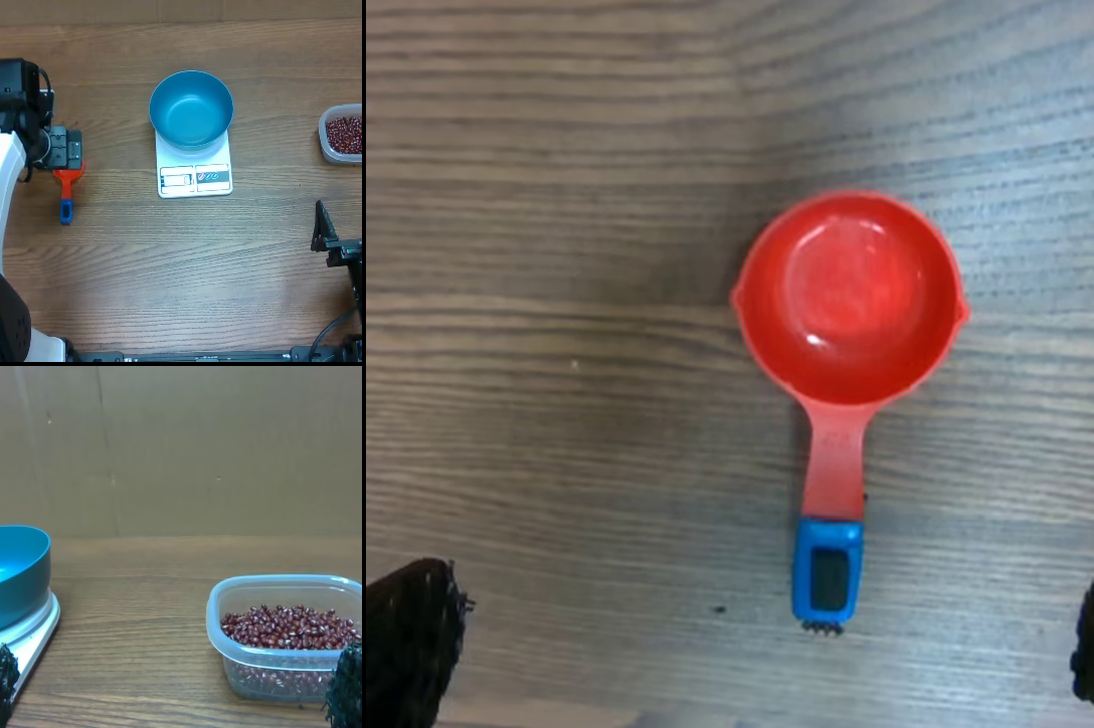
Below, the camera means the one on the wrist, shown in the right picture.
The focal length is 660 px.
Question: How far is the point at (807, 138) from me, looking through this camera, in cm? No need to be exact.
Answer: 21 centimetres

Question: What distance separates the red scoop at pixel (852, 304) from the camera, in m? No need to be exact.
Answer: 0.21 metres

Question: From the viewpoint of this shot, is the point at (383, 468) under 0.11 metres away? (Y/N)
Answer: N

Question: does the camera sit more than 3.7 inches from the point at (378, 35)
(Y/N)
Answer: Y

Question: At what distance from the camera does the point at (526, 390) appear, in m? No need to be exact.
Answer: 0.24 metres

